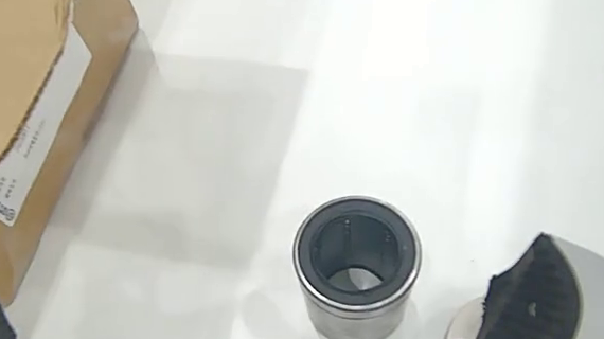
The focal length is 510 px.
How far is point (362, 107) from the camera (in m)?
0.316
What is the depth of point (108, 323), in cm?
29.4
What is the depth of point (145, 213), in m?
0.319
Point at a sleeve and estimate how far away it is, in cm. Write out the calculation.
Position in the image: (358, 308)
Opposite edges: (294, 244), (409, 292)
Size in pixels = sqrt((409 - 294)^2 + (292 - 244)^2) = 125 px
Real size ≈ 5.1 cm
Distance = focal length * real size / size in pixels = 510 * 5.1 / 125 = 20.8 cm
